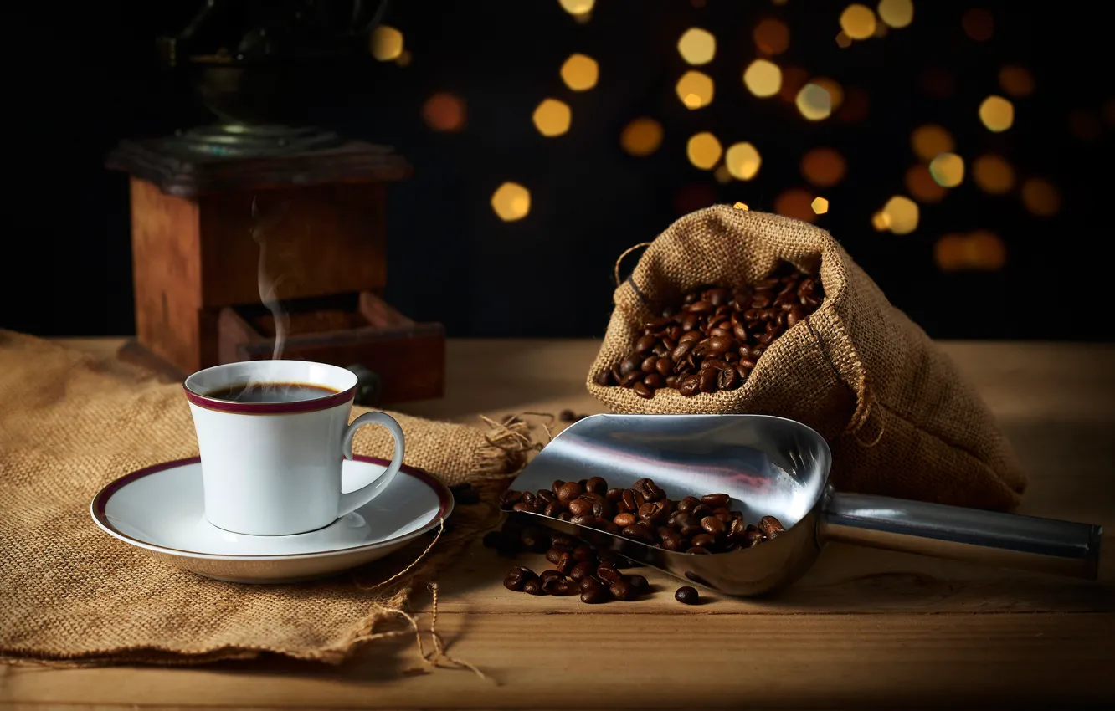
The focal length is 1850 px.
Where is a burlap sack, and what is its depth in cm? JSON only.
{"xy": [825, 365], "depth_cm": 81.6}
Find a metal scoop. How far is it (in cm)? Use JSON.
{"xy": [784, 495], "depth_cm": 80.9}
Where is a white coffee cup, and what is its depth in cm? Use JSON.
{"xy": [280, 447], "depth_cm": 74.4}
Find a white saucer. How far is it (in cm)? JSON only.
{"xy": [244, 557], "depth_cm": 72.2}
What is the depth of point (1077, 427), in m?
1.00
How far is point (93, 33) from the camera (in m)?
1.21
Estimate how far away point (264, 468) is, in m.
0.74
